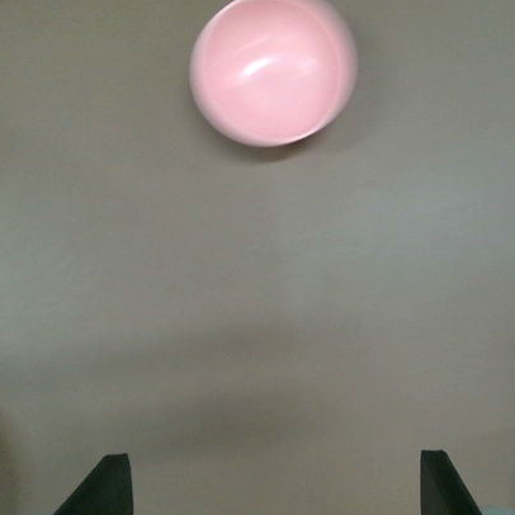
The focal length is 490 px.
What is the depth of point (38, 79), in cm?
50.3
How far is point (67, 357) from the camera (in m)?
0.516
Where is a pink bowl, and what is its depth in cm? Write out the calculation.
Pixel: (273, 66)
Endpoints: (226, 5), (320, 130)
Size in the image = sqrt((320 - 226)**2 + (130 - 5)**2) = 156 px
Physical size ~ 13.9 cm
Distance from the camera = focal length * physical size / size in the image = 490 * 13.9 / 156 = 43.7 cm
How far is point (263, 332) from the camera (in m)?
0.513
